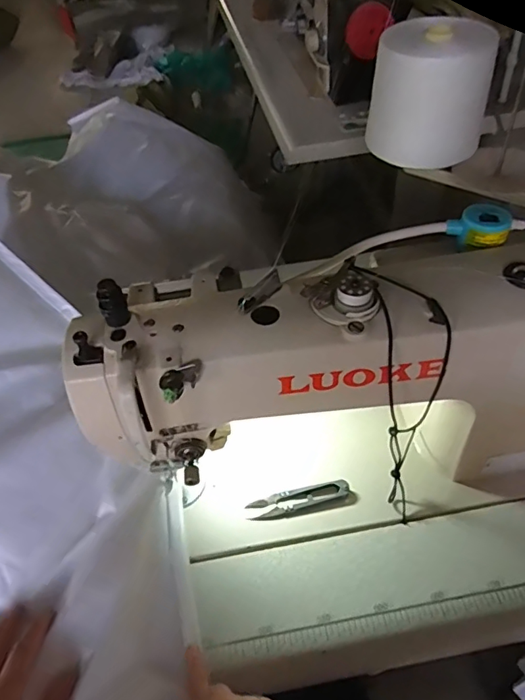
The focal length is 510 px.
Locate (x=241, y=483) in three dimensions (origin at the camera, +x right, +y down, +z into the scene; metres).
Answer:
(-0.021, 0.138, 0.525)

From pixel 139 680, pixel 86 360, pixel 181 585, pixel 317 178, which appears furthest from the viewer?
pixel 317 178

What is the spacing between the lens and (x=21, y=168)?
1.655m

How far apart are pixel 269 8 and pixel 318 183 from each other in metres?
0.682

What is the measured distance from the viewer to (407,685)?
1.047 m

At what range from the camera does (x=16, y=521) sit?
481mm

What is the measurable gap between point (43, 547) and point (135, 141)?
1.417 meters

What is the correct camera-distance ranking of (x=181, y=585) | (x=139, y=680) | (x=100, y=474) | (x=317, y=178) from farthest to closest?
(x=317, y=178) → (x=100, y=474) → (x=181, y=585) → (x=139, y=680)

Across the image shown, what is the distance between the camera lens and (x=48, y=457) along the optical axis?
1.652 feet

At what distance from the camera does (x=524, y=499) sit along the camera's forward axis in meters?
0.498

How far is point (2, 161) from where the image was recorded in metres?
1.609

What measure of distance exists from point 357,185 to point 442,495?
1.838 metres

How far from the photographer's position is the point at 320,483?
51.5cm

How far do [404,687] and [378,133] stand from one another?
42.18 inches

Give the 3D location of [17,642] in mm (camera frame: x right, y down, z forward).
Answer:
(-197, 235, 406)

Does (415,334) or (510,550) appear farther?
(510,550)

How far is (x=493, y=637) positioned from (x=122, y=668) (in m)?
0.318

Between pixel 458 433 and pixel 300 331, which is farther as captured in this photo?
pixel 458 433

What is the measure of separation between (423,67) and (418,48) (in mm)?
36

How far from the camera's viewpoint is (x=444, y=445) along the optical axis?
48.8cm

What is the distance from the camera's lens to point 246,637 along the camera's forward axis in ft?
1.410

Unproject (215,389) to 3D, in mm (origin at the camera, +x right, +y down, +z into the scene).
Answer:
(-34, 29, 370)

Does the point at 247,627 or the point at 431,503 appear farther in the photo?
the point at 431,503
